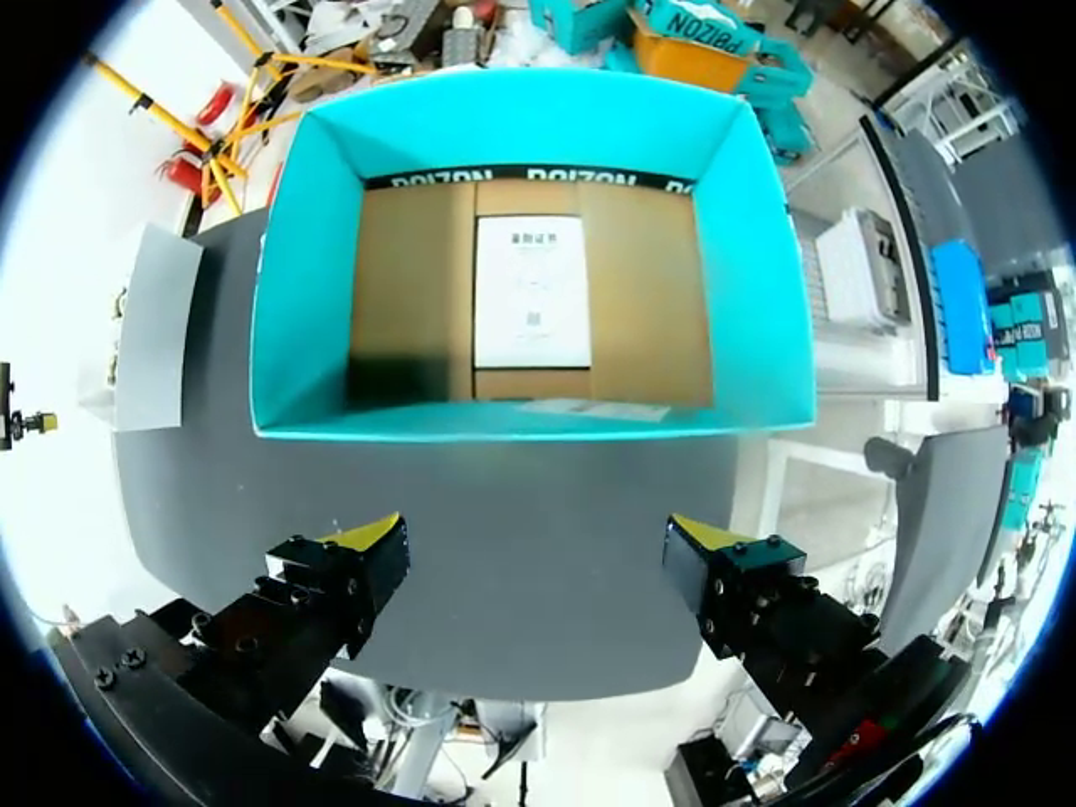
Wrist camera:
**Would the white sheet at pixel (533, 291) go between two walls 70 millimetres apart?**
no

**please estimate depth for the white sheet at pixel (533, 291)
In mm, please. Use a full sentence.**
The distance from the camera to the white sheet at pixel (533, 291) is 348 millimetres.

